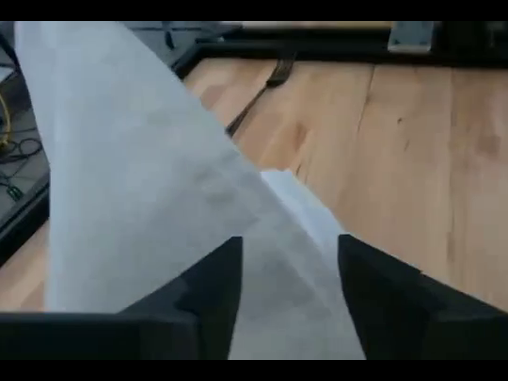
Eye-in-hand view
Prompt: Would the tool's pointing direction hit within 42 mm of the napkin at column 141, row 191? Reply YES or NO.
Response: NO

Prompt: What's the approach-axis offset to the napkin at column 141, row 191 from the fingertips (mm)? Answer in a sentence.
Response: In the pointing direction, the distance still to close between the jaws and the napkin at column 141, row 191 is 17 mm.

